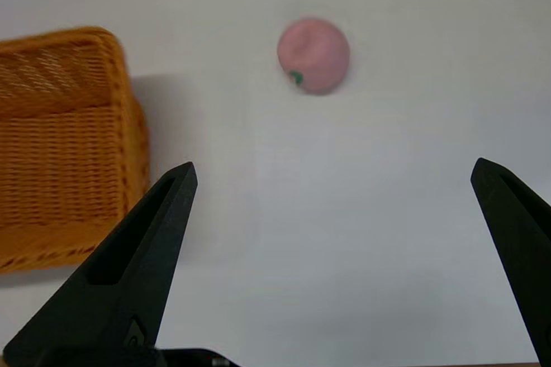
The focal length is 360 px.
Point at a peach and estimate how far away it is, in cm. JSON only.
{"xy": [313, 55], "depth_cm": 32.8}
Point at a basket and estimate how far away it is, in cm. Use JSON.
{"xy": [25, 146], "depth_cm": 38.2}
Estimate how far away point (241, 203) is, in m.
0.360
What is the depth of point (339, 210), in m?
0.350
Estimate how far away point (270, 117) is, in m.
0.367
